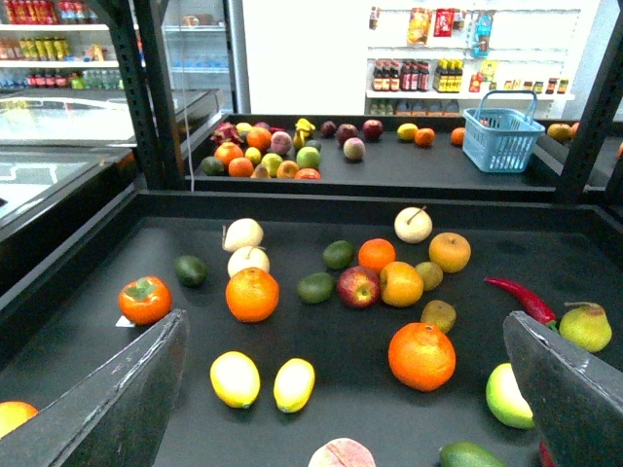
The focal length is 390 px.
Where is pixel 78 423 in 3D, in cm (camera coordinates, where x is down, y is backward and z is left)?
(3.1, -6.3, 3.8)

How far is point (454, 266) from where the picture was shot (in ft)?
2.714

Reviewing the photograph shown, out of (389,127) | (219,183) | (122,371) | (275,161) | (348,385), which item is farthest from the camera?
(389,127)

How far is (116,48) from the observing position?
858mm

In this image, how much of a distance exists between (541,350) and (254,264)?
70.4cm

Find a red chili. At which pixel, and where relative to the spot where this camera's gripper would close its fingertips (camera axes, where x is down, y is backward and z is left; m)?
(526, 297), offset (0.092, -0.644, -0.407)

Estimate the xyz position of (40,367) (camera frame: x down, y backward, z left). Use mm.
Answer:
(212, -627, 443)

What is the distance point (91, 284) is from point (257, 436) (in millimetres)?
515

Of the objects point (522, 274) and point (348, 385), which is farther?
point (522, 274)

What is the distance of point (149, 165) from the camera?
3.296 feet

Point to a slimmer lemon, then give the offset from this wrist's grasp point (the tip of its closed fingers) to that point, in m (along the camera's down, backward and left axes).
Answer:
(294, 384), offset (0.187, -0.450, 0.032)

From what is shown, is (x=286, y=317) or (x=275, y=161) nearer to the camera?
(x=286, y=317)

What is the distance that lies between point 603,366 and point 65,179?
1096 millimetres

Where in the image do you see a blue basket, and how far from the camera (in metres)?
[501,136], 1.342 metres

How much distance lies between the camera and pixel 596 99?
0.904 metres

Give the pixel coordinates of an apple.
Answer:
(359, 286)

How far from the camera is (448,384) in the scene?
0.595m

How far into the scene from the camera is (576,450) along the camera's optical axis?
3.03 inches

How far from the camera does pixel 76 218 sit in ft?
2.957

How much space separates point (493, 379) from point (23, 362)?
74.0 cm

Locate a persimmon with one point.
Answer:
(144, 301)

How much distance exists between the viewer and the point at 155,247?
0.940 metres
